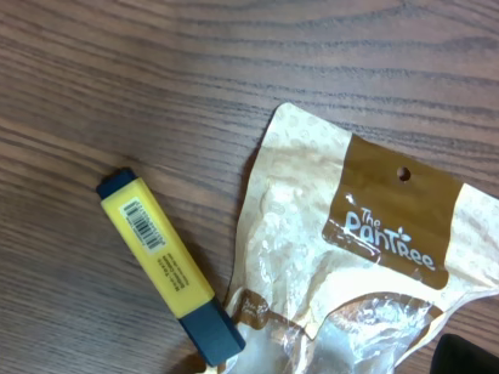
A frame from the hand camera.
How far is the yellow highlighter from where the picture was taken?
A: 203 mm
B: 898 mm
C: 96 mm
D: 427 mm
A: 203 mm
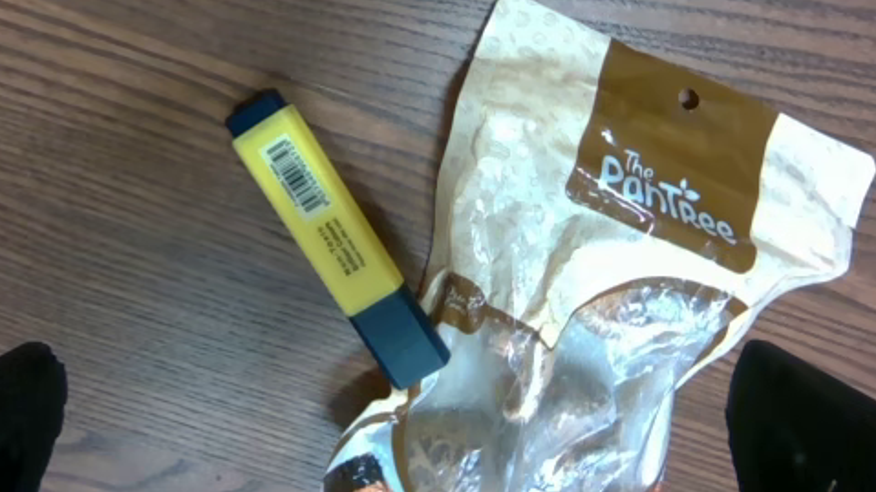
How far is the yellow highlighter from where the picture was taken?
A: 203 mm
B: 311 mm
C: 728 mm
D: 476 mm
A: 203 mm
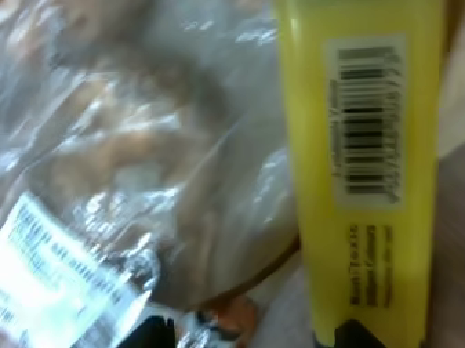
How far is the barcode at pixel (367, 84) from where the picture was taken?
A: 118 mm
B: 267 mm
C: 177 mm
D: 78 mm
D: 78 mm
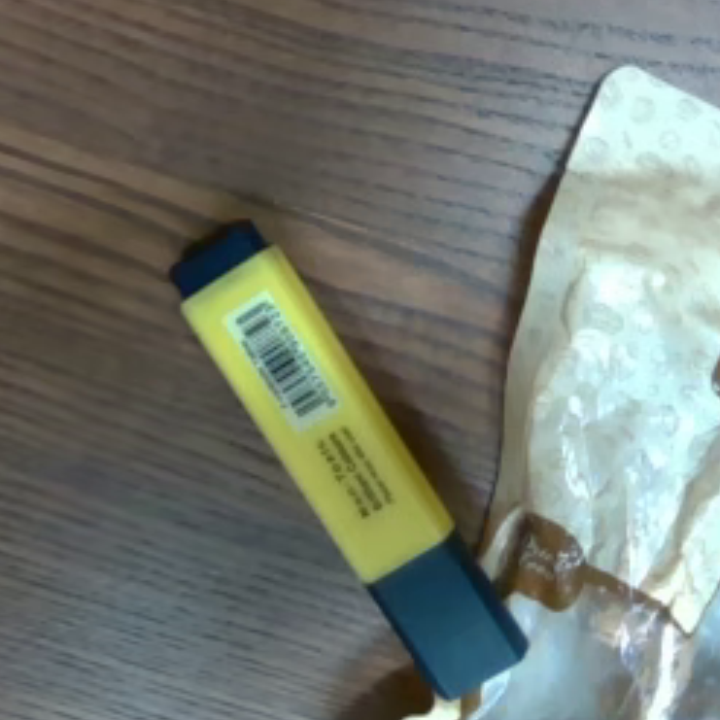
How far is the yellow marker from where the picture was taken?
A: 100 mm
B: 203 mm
B: 203 mm
